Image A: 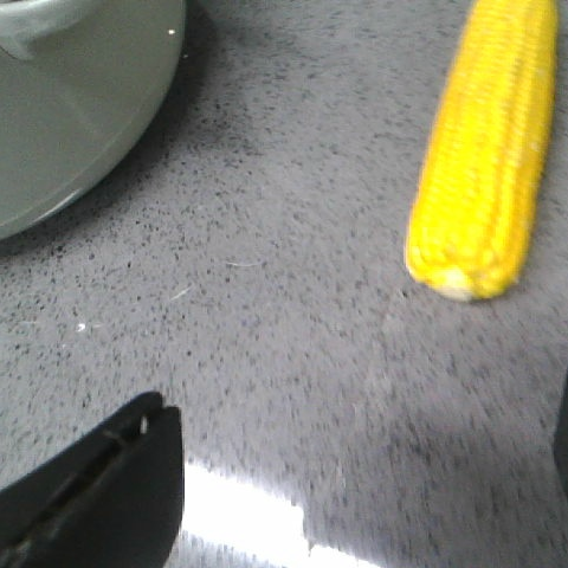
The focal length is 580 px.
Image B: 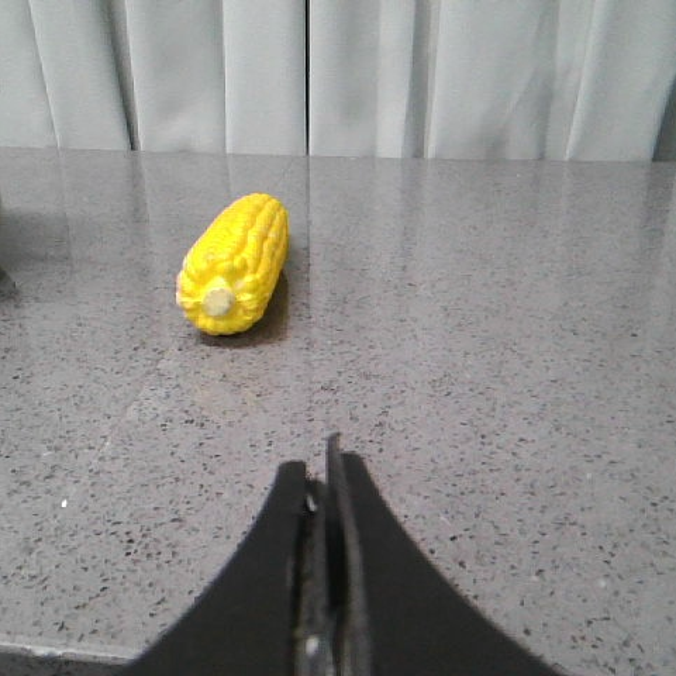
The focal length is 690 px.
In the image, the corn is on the left.
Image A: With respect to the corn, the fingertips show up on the left side of the frame.
